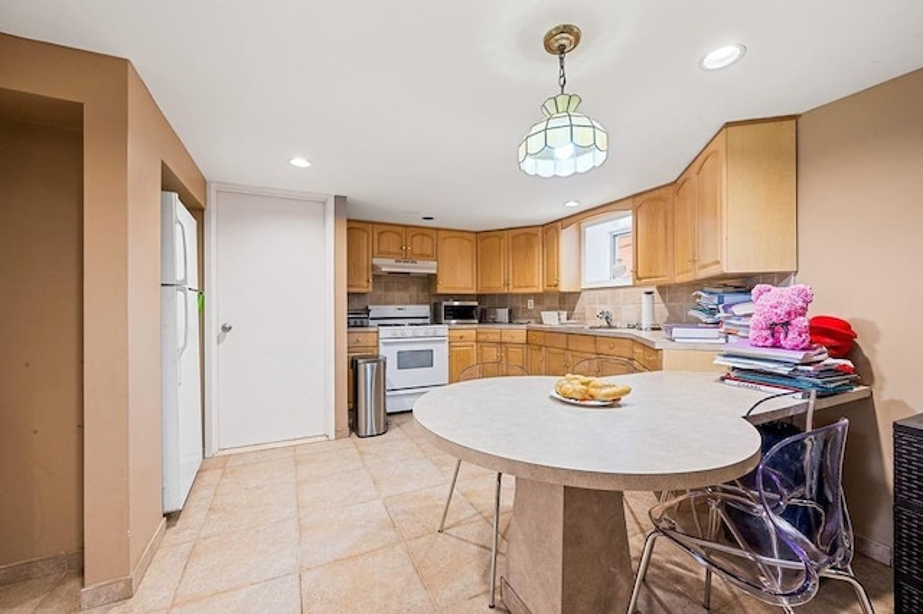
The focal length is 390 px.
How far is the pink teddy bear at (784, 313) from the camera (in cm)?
158.1
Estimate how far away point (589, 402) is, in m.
1.245
